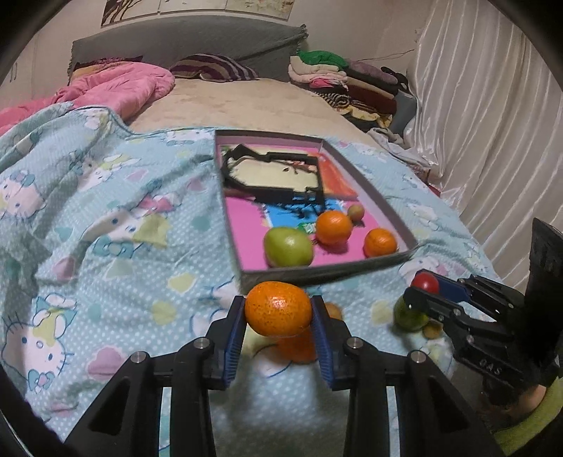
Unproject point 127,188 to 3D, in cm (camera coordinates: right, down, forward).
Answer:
(-19.6, -7.5, 22.2)

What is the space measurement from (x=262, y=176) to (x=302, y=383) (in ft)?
0.836

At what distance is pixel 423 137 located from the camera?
1312mm

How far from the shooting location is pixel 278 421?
4.41 inches

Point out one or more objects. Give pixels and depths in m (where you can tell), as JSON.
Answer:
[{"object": "grey tray", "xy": [327, 272], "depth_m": 0.190}, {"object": "green fruit", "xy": [410, 316], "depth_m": 0.178}, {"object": "pink quilt", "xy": [116, 88]}, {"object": "blue patterned blanket", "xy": [105, 228], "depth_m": 0.164}]

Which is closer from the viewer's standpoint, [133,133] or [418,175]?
[133,133]

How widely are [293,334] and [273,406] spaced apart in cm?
6.8

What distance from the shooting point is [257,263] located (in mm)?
204

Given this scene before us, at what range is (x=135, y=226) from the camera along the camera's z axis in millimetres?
178

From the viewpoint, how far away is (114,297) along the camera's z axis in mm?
134

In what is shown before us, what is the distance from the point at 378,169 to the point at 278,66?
170.7 centimetres

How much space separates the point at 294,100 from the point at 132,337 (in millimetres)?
1050

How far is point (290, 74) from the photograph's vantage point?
4.735ft

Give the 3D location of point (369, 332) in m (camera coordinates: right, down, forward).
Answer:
(0.084, 0.080, 0.178)

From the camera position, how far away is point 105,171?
0.787ft

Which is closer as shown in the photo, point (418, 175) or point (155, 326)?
point (155, 326)

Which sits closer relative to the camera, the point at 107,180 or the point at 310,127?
the point at 107,180

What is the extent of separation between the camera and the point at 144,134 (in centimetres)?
33.8
